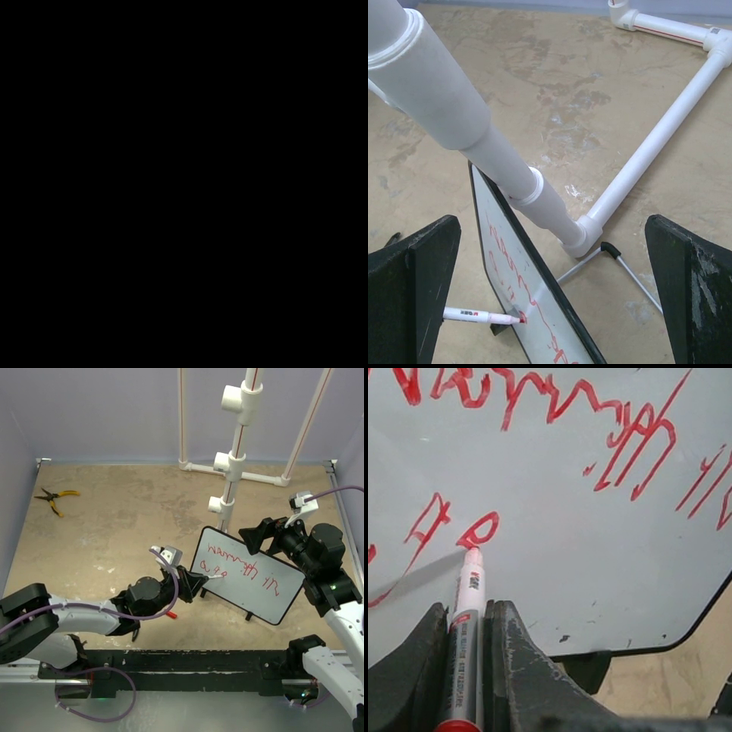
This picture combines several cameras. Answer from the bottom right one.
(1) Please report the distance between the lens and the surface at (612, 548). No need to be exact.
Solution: 26 centimetres
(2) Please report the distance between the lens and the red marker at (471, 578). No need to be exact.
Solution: 16 centimetres
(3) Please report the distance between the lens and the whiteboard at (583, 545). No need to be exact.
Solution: 25 centimetres
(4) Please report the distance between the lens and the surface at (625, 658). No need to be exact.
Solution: 37 centimetres
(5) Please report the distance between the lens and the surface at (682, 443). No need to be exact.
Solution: 24 centimetres
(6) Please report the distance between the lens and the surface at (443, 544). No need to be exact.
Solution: 21 centimetres
